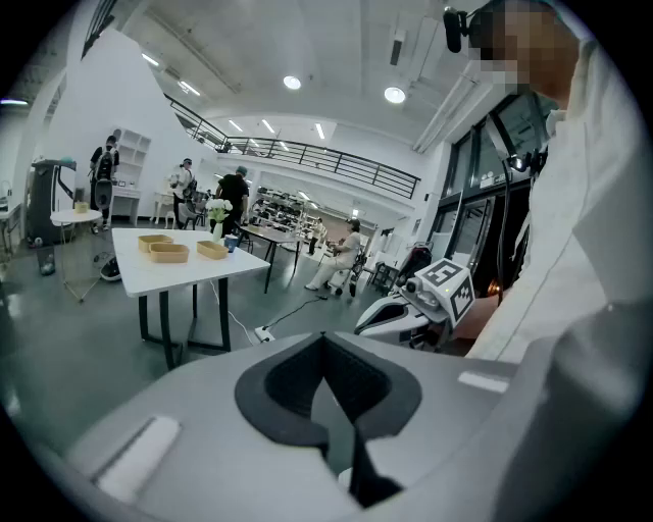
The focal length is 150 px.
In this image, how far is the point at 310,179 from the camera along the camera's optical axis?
447.0cm

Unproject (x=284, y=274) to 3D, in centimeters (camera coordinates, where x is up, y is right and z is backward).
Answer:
(-33.3, -72.9, -284.2)

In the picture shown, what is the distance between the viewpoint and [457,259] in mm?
2062

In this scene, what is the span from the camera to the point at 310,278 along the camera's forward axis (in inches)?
123.62

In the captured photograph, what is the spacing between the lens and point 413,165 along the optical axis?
4.05 metres

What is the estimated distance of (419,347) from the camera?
0.652ft

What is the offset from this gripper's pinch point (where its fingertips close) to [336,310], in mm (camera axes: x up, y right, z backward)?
(-744, 191, -2111)

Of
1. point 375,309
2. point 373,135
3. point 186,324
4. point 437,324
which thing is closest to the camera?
point 437,324

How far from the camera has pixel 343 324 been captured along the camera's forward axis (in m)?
1.90

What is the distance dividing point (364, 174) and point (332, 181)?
106.3 cm

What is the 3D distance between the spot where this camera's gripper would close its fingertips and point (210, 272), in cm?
62.1

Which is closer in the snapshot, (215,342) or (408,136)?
(215,342)

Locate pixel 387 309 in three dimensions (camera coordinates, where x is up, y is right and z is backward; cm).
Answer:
(-8.4, 10.3, -22.9)

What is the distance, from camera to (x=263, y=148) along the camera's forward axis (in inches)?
187.12

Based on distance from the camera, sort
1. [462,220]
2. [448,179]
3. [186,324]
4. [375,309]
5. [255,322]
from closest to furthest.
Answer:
[375,309]
[186,324]
[255,322]
[462,220]
[448,179]

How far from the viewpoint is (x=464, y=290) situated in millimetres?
167

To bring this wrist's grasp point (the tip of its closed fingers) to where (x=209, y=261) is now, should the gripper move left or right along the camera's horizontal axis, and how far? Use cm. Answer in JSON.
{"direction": "left", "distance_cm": 53.3}

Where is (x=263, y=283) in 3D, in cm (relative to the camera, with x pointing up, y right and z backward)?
(-40.7, -89.3, -222.9)

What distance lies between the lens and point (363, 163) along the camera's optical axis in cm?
433.2

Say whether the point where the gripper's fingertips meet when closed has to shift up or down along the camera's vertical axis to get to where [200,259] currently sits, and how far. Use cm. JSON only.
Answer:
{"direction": "up", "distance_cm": 4.3}

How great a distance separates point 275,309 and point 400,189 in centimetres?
467.1

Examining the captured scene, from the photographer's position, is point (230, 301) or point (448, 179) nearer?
point (230, 301)

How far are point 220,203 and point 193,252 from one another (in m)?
0.36

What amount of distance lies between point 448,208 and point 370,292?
2.65 m

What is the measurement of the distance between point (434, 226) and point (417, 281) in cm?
394.3

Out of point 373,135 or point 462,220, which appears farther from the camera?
point 373,135

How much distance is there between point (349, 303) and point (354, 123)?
17.915 feet
